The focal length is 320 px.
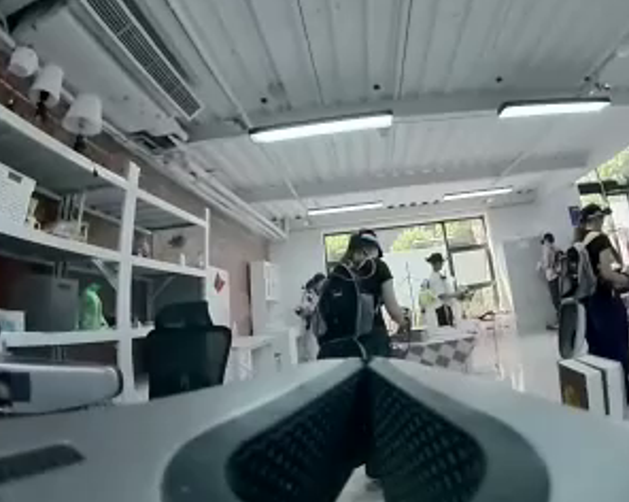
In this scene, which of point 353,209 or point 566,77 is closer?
point 566,77

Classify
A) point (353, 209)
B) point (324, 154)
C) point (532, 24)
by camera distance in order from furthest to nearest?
1. point (353, 209)
2. point (324, 154)
3. point (532, 24)

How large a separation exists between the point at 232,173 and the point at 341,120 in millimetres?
2233

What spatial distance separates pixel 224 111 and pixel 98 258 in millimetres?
1798

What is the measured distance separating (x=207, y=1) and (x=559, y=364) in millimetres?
2433

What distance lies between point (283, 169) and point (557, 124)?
3.540 meters

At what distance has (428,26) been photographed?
5.957ft

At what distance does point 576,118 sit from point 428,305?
2960mm

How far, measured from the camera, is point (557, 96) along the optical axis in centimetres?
237.6

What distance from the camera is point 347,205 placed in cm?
477.8

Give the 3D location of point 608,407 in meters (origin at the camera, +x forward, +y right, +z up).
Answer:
(0.498, 0.610, -0.369)

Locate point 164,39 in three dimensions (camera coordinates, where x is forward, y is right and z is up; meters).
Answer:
(1.917, -1.107, 1.424)

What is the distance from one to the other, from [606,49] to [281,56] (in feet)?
9.224

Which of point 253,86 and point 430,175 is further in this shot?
point 430,175

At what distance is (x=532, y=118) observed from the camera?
2.895m

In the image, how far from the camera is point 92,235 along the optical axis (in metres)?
2.294

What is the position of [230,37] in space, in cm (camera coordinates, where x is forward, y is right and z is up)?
(194.3, -63.2, 144.4)

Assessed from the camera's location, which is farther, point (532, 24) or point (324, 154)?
point (324, 154)

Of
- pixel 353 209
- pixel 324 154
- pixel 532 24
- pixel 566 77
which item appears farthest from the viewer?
pixel 353 209

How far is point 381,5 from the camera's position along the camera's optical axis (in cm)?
166.5

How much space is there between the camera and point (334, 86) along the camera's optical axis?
2523 millimetres

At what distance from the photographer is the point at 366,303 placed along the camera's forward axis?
168.6 cm

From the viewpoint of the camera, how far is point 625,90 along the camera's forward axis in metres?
2.199
